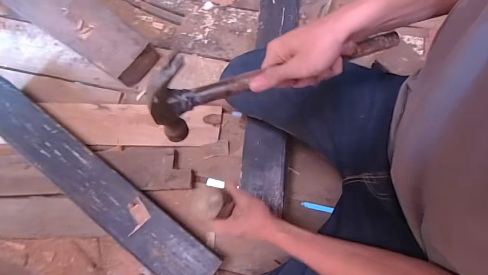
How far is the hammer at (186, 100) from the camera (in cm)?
35.6
